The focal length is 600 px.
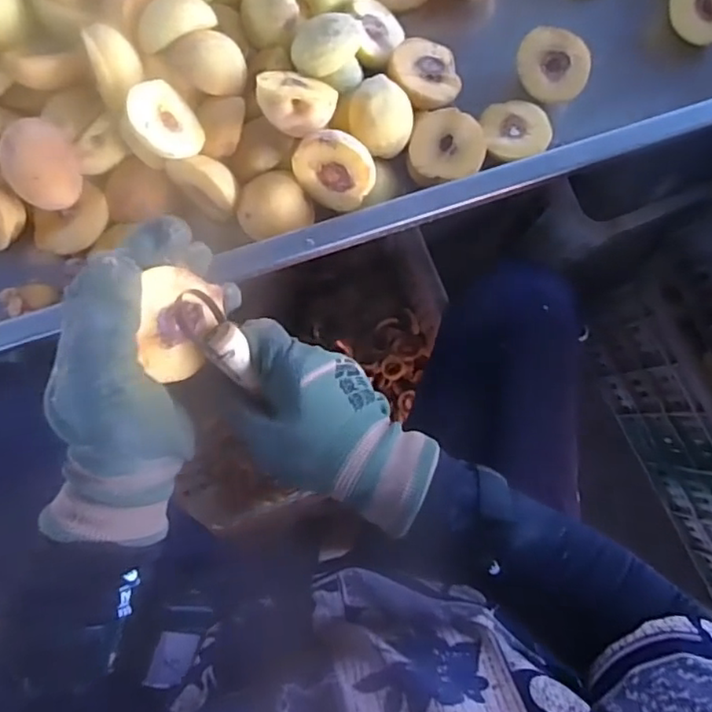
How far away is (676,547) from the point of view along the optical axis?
0.846m

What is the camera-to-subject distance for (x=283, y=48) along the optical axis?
0.485 meters

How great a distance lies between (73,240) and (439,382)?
321mm

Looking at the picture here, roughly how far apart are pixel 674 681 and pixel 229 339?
0.283 meters

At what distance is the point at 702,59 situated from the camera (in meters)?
0.549

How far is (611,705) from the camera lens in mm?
304

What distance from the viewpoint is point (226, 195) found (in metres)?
0.472

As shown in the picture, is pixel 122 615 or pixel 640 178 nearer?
pixel 122 615

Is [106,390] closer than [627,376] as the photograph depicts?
Yes

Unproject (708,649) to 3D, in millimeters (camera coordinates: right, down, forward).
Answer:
(182, 151, 307)

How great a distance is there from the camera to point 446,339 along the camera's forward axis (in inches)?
20.46

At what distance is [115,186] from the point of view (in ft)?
1.620

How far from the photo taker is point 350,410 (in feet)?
1.110

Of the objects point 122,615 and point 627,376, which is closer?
point 122,615

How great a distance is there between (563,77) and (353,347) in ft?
1.275

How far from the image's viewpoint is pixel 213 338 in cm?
33.4

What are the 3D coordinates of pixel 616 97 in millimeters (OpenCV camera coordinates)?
(244, -242, 550)

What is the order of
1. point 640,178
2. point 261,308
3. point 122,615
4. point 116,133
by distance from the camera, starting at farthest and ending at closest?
point 261,308, point 640,178, point 116,133, point 122,615

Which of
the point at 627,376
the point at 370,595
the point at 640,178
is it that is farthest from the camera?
the point at 627,376

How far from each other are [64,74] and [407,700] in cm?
49.9

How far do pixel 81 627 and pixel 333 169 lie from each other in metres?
0.340

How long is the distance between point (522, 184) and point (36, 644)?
0.433 meters

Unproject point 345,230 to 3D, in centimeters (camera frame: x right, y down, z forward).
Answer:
(-0.8, -9.7, 46.6)
